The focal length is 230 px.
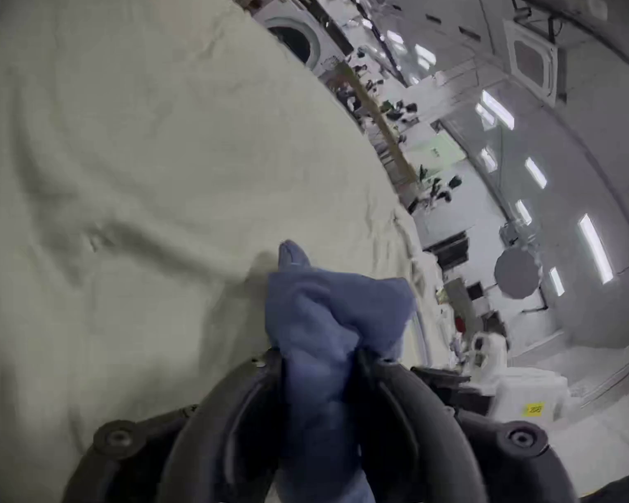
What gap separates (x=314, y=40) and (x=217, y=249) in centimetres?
154.5

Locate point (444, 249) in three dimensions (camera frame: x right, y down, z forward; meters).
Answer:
(3.449, -0.030, 5.597)

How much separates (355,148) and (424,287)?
45.5cm

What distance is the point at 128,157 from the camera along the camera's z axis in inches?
3.77

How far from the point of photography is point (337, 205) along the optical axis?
337 millimetres

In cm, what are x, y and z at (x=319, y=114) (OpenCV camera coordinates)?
(1.0, -31.7, 48.3)

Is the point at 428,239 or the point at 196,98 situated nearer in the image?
the point at 196,98

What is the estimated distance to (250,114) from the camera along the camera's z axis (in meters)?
0.23

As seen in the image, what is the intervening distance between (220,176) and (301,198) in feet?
0.36

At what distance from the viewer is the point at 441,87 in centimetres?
498.7

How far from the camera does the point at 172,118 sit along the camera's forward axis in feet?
0.43

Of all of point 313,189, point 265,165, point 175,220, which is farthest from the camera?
point 313,189

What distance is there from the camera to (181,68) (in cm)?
14.8

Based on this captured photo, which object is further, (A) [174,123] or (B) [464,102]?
(B) [464,102]

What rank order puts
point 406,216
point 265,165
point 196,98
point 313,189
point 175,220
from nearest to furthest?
point 175,220
point 196,98
point 265,165
point 313,189
point 406,216

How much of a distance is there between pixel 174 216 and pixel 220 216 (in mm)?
34

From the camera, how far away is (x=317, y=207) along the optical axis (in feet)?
0.91

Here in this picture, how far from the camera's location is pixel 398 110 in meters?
3.77

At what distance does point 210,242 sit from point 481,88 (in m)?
8.51

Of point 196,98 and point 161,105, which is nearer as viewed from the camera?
point 161,105

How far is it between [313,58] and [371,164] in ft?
3.25

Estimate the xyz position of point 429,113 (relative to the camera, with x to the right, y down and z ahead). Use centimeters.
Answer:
(345.3, -412.7, 569.0)

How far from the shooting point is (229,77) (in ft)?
0.70
